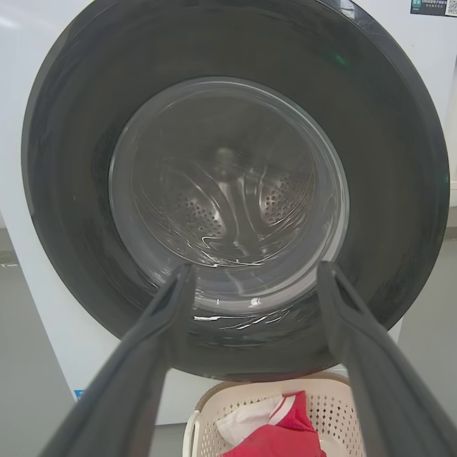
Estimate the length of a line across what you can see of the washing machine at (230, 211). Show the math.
Real size ≈ 54.0 cm
Edge pixels: (2, 211), (446, 211)
Size in the image = 446 − 2 = 444 px
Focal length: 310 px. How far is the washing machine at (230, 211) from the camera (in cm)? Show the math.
Distance from the camera = focal length × real size / size in the image = 310 × 54.0 / 444 = 37.7 cm
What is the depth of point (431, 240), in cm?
33.2
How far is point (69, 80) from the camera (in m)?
0.32
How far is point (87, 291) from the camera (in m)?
0.42
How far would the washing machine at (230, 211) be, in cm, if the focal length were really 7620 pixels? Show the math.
Distance from the camera = focal length × real size / size in the image = 7620 × 54.0 / 444 = 926.8 cm
